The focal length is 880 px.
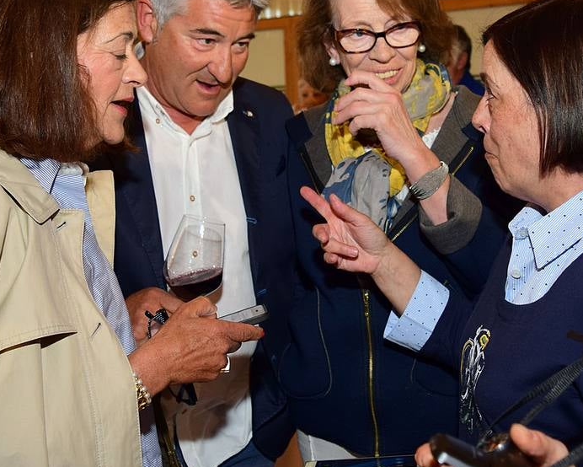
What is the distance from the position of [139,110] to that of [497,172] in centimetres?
114

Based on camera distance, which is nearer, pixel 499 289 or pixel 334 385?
pixel 499 289

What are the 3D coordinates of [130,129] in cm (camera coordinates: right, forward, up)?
(-43, 236, 28)

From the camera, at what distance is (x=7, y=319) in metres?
1.54

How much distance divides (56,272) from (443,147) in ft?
3.28

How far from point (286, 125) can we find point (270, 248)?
1.14 ft

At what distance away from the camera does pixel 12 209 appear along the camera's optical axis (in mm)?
1615

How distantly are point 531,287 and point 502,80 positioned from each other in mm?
381

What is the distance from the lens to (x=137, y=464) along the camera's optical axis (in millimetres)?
1692

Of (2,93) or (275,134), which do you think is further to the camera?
(275,134)

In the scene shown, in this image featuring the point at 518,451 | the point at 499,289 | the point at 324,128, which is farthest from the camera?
the point at 324,128

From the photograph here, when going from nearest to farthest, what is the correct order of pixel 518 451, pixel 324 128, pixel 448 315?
pixel 518 451, pixel 448 315, pixel 324 128

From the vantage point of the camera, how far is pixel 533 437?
3.55 ft

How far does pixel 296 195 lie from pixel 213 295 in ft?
1.13

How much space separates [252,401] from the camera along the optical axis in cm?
246

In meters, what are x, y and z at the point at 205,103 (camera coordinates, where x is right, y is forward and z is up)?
(-0.24, 2.44, 0.36)

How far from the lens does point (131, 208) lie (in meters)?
2.28

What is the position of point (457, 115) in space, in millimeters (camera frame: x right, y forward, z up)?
(419, 2198, 296)

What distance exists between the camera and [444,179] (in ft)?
6.57

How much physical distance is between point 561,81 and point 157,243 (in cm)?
117

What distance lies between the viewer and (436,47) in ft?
7.82

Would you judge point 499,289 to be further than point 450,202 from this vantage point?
No

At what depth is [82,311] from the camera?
65.0 inches
